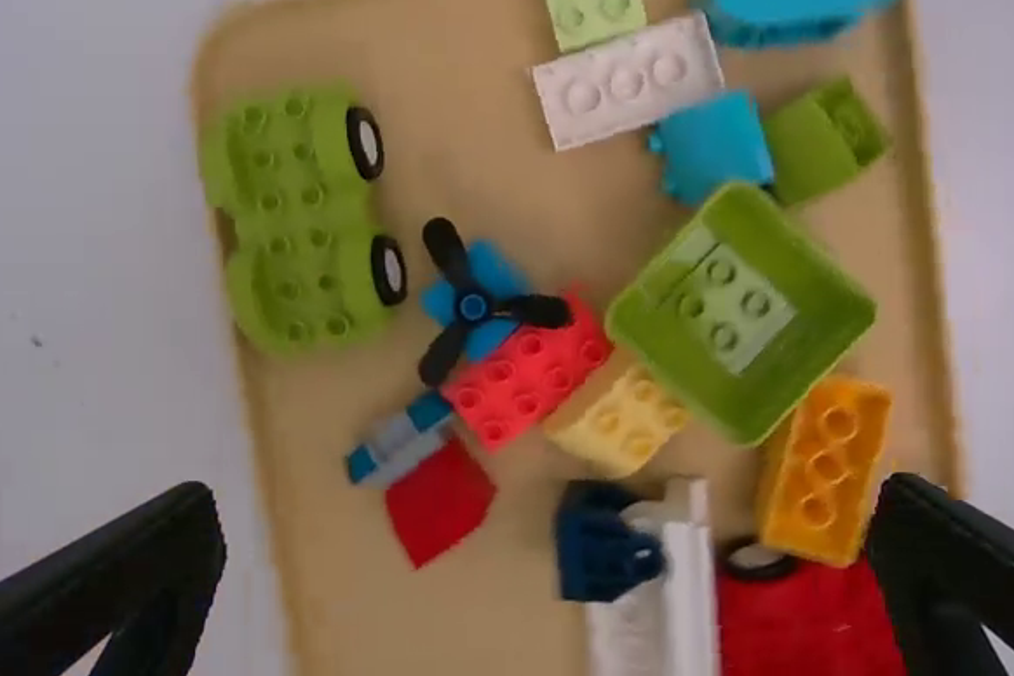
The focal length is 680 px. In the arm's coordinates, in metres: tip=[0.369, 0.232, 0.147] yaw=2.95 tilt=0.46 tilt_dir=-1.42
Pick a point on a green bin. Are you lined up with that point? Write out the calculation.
Green bin: at (682, 370)
Where the gripper would land: (616, 353)
Error right in the image ≈ 0.023 m
Error up in the image ≈ -0.003 m
Image right, in the arm's axes = (cos(yaw), sin(yaw)) = (cos(2.95), sin(2.95)) = (-0.982, 0.190)
Image up, in the arm's axes = (-sin(yaw), cos(yaw)) = (-0.190, -0.982)
Move = error right × image right + error up × image up = 0.023 × (-0.982, 0.190) + (-0.003) × (-0.190, -0.982) = (-0.022, 0.007) m
Goal = tip + move = (0.369, 0.232) + (-0.022, 0.007) = (0.347, 0.239) m
Distance to move = √((-0.022)² + 0.007²) = 0.023 m
Lined up (within 0.02 m)? 0.023 ≥ 0.02, so no
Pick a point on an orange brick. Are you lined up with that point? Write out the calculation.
Orange brick: at (824, 467)
Where the gripper would land: (616, 353)
Error right in the image ≈ 0.075 m
Error up in the image ≈ -0.040 m
Image right, in the arm's axes = (cos(yaw), sin(yaw)) = (cos(2.95), sin(2.95)) = (-0.982, 0.190)
Image up, in the arm's axes = (-sin(yaw), cos(yaw)) = (-0.190, -0.982)
Move = error right × image right + error up × image up = 0.075 × (-0.982, 0.190) + (-0.040) × (-0.190, -0.982) = (-0.066, 0.054) m
Goal = tip + move = (0.369, 0.232) + (-0.066, 0.054) = (0.303, 0.286) m
Distance to move = √((-0.066)² + 0.054²) = 0.085 m
Lined up (within 0.02 m)? 0.085 ≥ 0.02, so no
